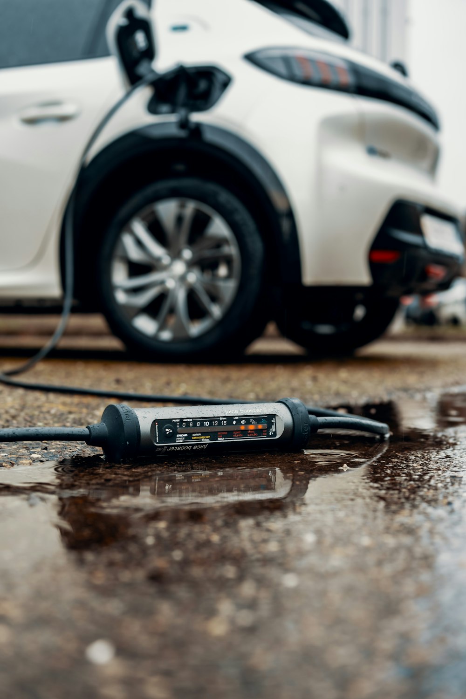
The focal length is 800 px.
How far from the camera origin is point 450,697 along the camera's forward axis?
2.39 ft

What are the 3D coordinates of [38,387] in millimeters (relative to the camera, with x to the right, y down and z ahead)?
(-621, 122, 2564)

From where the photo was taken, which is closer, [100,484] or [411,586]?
[411,586]

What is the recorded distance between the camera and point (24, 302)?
12.3ft

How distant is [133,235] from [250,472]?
2076 millimetres

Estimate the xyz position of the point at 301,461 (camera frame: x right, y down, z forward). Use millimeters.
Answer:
(147, 240, 1723)

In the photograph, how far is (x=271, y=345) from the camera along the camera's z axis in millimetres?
6297

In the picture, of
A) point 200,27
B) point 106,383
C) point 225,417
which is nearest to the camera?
point 225,417

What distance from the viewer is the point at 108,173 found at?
3.45m

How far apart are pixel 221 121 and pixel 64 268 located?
949 mm

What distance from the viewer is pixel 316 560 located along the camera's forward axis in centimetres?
106

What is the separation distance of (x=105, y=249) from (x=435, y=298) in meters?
10.5

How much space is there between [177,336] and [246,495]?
2056 mm

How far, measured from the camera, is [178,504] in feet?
4.38

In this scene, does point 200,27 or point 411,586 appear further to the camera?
point 200,27

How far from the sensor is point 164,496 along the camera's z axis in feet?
4.56

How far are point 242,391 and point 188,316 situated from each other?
71 centimetres

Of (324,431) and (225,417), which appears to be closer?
(225,417)

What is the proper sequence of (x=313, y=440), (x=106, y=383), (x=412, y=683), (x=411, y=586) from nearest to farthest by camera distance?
(x=412, y=683), (x=411, y=586), (x=313, y=440), (x=106, y=383)

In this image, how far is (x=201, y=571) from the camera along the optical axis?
102cm

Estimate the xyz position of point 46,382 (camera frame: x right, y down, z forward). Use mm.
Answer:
(-690, 122, 2967)

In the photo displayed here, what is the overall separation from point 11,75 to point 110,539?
3.01 metres

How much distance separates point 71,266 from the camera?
10.7 ft
